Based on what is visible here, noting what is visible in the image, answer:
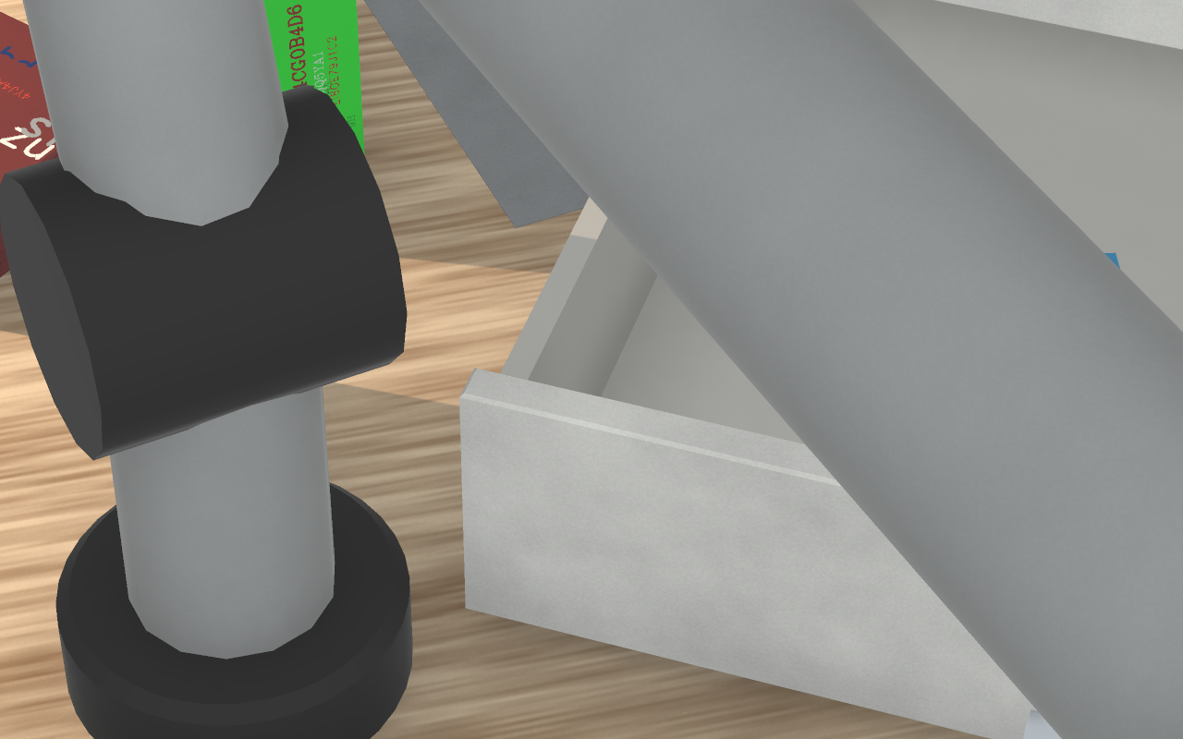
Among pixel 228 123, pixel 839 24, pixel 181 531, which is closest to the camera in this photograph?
pixel 839 24

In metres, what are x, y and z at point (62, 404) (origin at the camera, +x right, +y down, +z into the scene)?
(-0.134, 0.009, 0.835)

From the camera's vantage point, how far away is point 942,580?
509 mm

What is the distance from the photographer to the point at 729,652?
91.2 centimetres

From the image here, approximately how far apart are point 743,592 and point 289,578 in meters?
0.12

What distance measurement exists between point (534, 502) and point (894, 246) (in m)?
0.39

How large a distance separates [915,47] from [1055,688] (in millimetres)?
652

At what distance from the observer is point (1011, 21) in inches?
44.54

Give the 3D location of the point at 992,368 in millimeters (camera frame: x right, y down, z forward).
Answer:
(61, 0, 499)

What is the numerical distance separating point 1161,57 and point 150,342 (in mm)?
455

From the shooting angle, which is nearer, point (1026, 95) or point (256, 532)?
point (256, 532)

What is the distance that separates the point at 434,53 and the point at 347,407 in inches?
6.90

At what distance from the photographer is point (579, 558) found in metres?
0.91

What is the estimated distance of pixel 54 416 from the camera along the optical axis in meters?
1.00

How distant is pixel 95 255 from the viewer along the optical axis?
785 millimetres

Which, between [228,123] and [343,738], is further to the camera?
[343,738]

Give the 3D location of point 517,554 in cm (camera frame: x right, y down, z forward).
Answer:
(-2.1, 5.1, 91.3)

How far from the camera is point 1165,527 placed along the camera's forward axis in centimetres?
47.9

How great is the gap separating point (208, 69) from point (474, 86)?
1.127ft

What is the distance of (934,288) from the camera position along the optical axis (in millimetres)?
509

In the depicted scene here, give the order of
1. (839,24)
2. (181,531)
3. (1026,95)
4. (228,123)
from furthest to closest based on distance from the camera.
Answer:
(1026,95) > (181,531) > (228,123) > (839,24)

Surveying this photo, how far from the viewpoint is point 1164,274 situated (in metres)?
1.04
